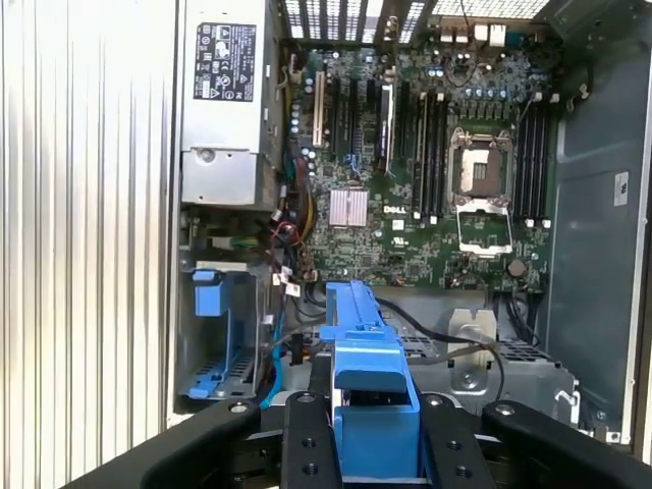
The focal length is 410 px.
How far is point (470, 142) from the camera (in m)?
0.487
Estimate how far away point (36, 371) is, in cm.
53.1
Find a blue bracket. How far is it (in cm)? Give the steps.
Position in the image: (377, 437)
Edge pixels: (333, 386), (410, 374)
Apparent span = √((410 − 333)² + (386 − 374)²) = 78 px
True span ≈ 2.2 cm
Depth = focal length × true span ÷ apparent span = 410 × 2.2 ÷ 78 = 11.6 cm
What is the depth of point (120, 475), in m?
0.080
